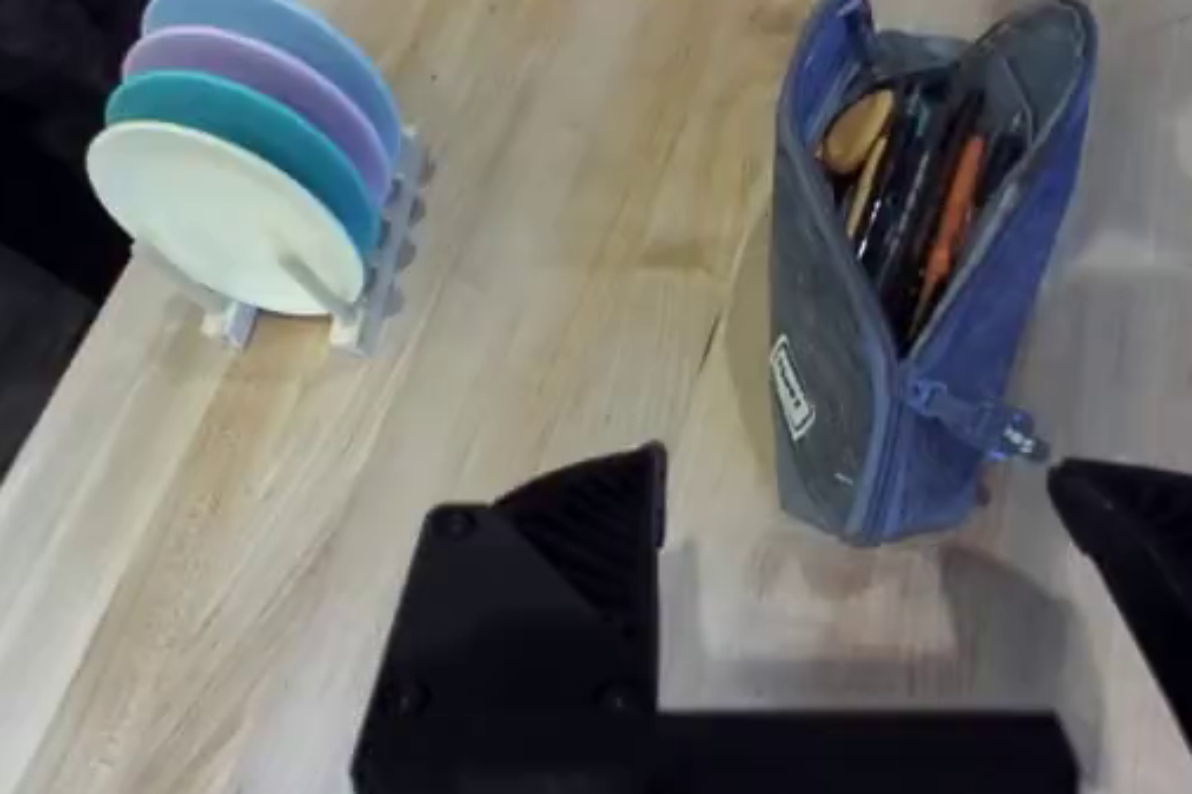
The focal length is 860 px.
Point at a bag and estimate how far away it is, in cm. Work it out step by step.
Position in the image: (896, 418)
Opposite edges: (771, 259), (1041, 276)
Apparent span = √((1041 − 771)² + (276 − 259)²) = 271 px
Physical span ≈ 9.7 cm
Depth = focal length × physical span ÷ apparent span = 860 × 9.7 ÷ 271 = 30.8 cm
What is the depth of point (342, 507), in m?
0.386
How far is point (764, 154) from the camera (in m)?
0.428
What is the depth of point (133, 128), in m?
0.325
